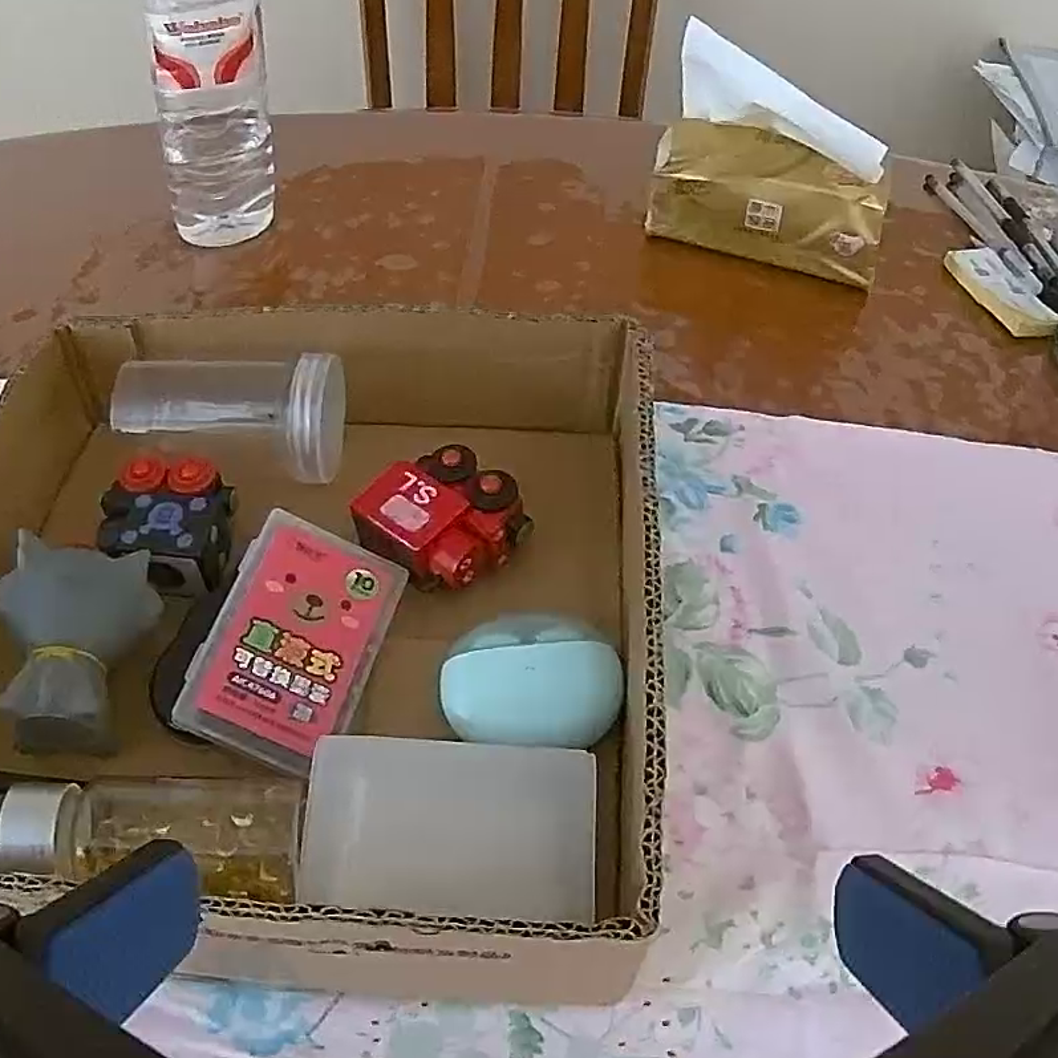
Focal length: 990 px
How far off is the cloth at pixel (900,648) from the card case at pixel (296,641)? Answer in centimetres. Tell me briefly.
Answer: Somewhere around 22.8 centimeters.
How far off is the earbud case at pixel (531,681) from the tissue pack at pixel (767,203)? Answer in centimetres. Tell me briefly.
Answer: Somewhere around 32.5 centimeters.
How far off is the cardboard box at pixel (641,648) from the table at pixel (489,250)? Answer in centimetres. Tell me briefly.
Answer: Somewhere around 32.0 centimeters.
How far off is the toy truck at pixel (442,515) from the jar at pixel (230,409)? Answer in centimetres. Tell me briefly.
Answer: Somewhere around 9.7 centimeters.
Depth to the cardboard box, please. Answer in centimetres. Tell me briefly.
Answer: Approximately 28.3 centimeters.
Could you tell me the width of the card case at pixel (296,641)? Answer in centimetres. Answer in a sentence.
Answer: I'd say 5.5 centimeters.
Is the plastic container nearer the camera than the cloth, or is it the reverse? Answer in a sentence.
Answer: That would be the plastic container.
